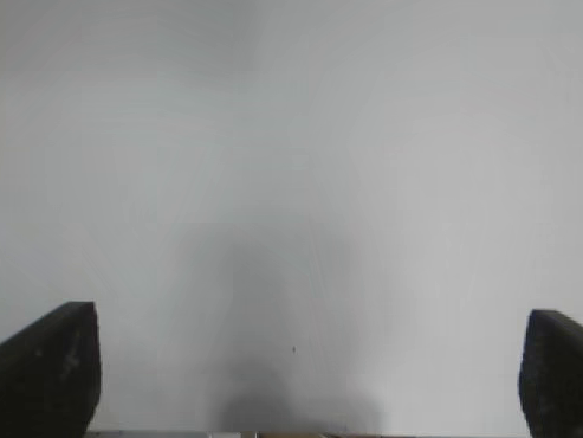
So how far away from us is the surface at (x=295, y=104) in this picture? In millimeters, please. 294 millimetres
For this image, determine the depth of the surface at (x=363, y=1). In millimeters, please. 279 millimetres
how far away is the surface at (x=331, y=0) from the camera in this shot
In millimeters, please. 279 millimetres
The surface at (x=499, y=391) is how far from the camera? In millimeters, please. 333 millimetres
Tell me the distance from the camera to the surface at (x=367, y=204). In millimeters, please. 306 millimetres
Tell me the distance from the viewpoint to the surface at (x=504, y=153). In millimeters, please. 297 millimetres
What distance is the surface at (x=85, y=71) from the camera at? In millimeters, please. 291 millimetres
